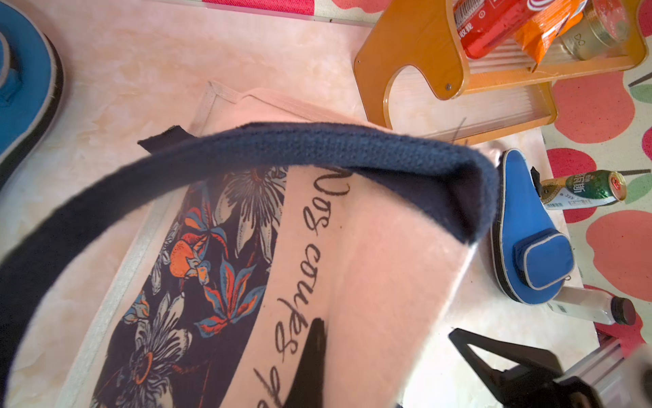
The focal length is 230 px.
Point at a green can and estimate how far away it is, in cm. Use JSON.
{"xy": [578, 193], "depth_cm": 45.1}
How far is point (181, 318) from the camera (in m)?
0.180
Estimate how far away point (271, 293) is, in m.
0.121
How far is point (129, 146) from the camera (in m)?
0.281
